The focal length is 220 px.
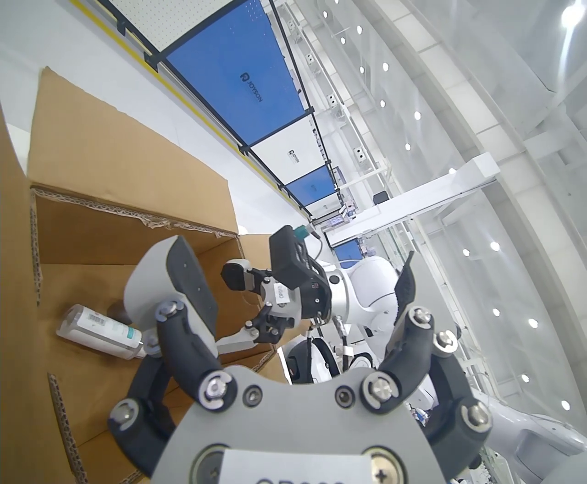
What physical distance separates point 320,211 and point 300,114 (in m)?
2.98

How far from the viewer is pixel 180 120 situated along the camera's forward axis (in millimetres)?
1891

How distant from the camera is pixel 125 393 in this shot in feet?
0.92

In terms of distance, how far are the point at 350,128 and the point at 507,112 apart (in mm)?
3723

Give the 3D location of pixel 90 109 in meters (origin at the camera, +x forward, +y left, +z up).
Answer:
(0.208, 0.215, 0.137)

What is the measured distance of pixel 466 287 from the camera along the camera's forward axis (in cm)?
622.6

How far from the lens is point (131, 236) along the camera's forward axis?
0.921 ft

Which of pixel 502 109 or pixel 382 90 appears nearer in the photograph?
pixel 502 109

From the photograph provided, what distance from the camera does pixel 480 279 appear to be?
5819mm

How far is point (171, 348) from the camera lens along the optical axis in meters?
0.07

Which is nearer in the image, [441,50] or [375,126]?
[441,50]

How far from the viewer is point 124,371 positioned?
0.29 m

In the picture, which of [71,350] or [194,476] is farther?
[71,350]

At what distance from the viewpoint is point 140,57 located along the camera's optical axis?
1632 mm

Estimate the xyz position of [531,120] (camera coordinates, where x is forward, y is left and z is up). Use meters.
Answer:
(3.613, -4.295, 2.268)

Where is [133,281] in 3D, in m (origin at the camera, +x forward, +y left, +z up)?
(0.080, 0.063, -0.015)

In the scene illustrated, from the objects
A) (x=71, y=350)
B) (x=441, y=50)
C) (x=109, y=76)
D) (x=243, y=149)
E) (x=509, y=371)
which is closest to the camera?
(x=71, y=350)

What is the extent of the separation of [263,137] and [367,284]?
3143 millimetres

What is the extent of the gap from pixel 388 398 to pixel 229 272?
307mm

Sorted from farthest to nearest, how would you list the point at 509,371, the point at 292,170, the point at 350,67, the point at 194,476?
the point at 350,67 → the point at 509,371 → the point at 292,170 → the point at 194,476

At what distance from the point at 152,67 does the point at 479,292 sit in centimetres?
822.9

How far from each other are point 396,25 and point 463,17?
1523mm

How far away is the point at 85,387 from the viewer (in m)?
0.24
